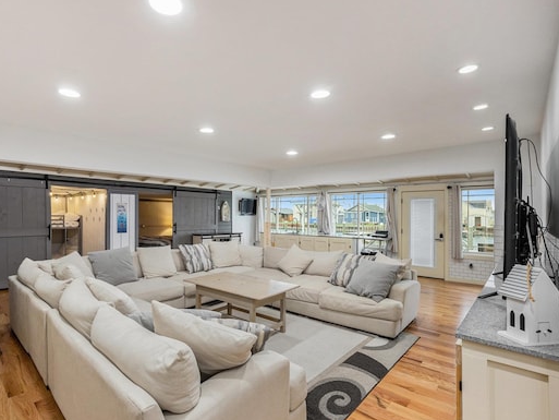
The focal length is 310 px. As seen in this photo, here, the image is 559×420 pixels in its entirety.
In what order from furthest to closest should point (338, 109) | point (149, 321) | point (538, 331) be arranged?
point (338, 109) > point (149, 321) > point (538, 331)

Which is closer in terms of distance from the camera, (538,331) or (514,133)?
(538,331)

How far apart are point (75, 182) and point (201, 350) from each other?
5732mm

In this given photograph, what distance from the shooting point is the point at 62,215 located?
812 cm

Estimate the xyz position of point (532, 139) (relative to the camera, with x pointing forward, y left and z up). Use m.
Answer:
(4.15, -3.15, 0.89)

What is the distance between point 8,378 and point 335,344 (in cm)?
299

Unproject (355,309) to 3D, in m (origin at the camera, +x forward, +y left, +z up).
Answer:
(3.61, -0.86, -1.14)

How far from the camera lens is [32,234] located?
535 centimetres

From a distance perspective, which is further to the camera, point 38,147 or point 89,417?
point 38,147

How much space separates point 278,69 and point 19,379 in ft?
10.6

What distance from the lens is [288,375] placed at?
66.8 inches

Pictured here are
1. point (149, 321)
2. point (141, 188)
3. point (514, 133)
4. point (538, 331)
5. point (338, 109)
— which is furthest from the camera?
point (141, 188)

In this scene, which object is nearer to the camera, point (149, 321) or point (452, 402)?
point (149, 321)

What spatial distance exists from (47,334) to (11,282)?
157cm

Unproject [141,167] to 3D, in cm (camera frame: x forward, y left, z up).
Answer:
(440, 206, 63)

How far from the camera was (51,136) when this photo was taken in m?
3.36

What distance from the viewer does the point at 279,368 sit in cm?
164

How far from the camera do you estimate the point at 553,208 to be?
91.2 inches

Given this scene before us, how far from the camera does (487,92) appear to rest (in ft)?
8.72

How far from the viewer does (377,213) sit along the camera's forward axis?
7.77m

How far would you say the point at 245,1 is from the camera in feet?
4.55

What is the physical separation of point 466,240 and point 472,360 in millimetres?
5802

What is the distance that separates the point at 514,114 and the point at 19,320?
539 cm
